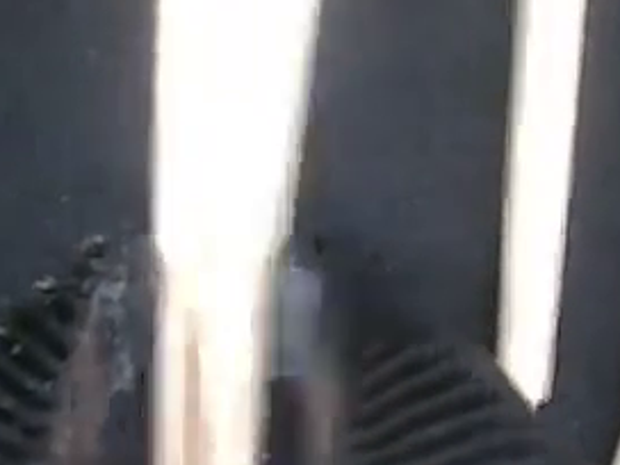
Prompt: For this image, determine the depth of the spot at pixel [178, 240].
Response: approximately 11.9 centimetres

Prompt: Say the depth of the spot at pixel [602, 361].
Response: approximately 13.7 centimetres

Prompt: How far off is the spot at pixel [272, 174] from the spot at pixel [53, 160]?
Response: approximately 2.5 centimetres

Prompt: How far apart are the spot at pixel [96, 201] and the spot at pixel [51, 76] in real space, point to point?
Response: approximately 1.6 centimetres

Prompt: How far is the spot at pixel [96, 201] from where the picture was taken?
Response: approximately 11.7 centimetres

Prompt: How far is the spot at pixel [51, 76] from where the picture was taken?
Response: approximately 11.0 centimetres

Prompt: What's the distance from my viewpoint to the spot at pixel [272, 174]?
Response: approximately 11.7 centimetres

Prompt: how far between the spot at pixel [520, 188] and the spot at pixel [178, 240]
Response: approximately 4.0 centimetres

